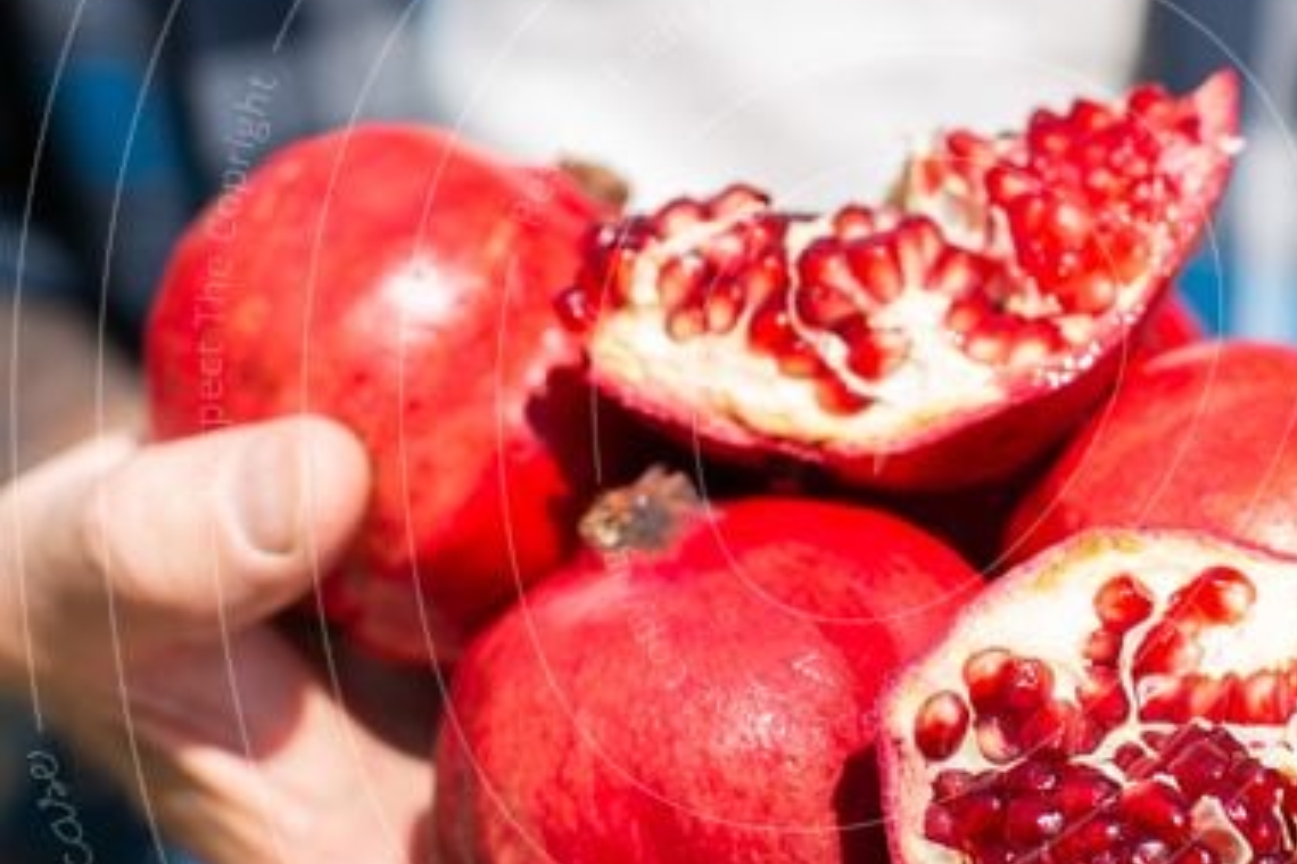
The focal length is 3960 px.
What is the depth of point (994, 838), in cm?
46.2
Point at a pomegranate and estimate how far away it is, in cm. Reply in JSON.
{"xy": [919, 295], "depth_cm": 49.6}
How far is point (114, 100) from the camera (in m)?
0.631
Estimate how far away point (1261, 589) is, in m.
0.471
